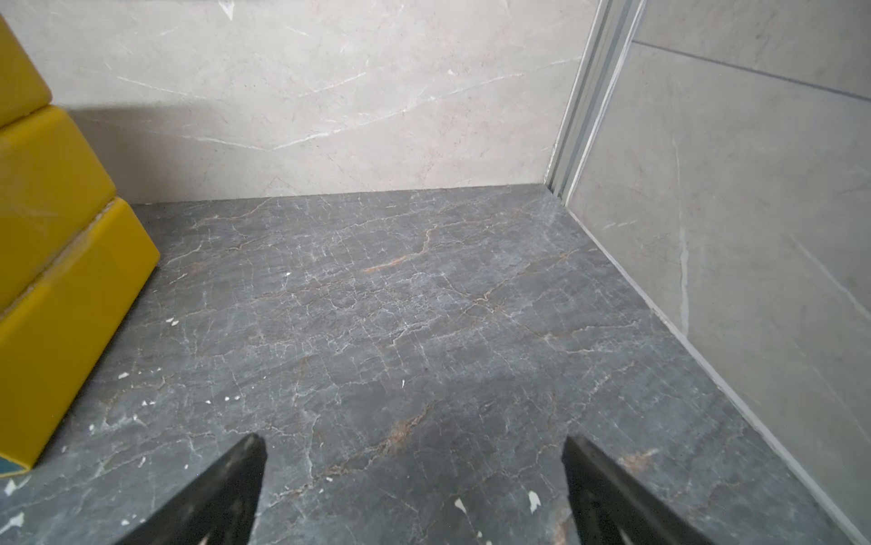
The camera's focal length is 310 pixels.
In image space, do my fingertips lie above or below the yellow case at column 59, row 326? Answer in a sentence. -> The fingertips appear below the yellow case at column 59, row 326 in the 2D image.
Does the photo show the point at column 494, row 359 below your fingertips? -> No.
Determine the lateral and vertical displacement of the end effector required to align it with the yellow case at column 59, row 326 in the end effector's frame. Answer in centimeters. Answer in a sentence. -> Aligning the claw with the yellow case at column 59, row 326 in the tool frame takes 26.1 centimetres to the left and 4.2 centimetres down.
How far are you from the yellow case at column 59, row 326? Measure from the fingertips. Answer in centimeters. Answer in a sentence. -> The straight-line distance between the gripper tips and the yellow case at column 59, row 326 is 28.8 centimetres.
